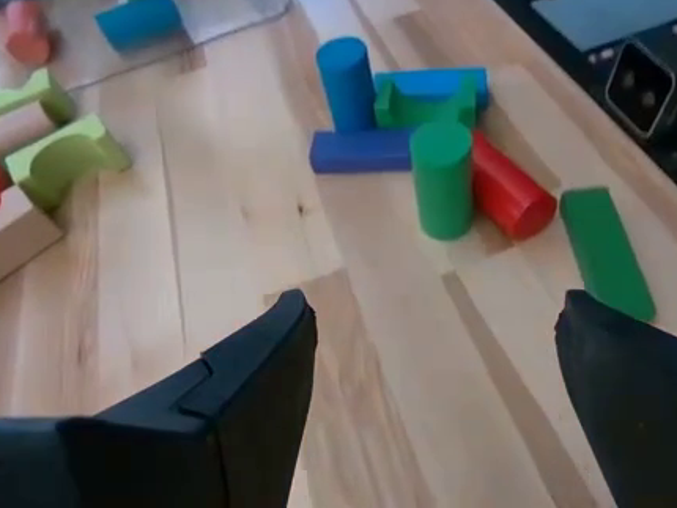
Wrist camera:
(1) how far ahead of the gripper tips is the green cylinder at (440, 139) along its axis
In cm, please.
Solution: roughly 14.1 cm
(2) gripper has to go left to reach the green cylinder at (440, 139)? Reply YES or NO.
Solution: NO
